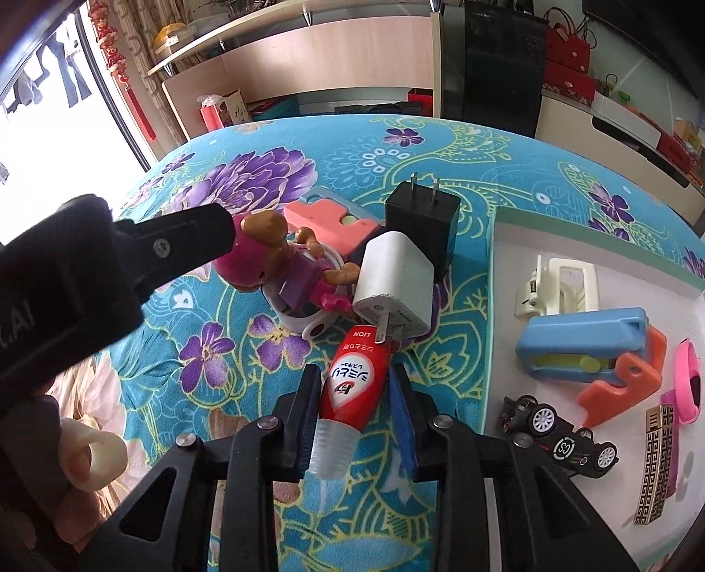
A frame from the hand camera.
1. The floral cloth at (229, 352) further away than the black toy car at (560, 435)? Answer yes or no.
yes
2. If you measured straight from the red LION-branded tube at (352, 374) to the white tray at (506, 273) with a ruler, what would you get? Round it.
around 5 inches
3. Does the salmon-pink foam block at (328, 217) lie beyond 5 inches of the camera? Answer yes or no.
yes
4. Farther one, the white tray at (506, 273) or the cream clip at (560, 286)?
the white tray
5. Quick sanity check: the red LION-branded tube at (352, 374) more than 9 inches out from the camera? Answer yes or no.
no
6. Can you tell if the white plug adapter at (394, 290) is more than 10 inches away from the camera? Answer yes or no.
no
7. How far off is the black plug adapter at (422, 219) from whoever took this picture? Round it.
around 5 inches
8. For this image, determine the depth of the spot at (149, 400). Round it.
around 5 inches
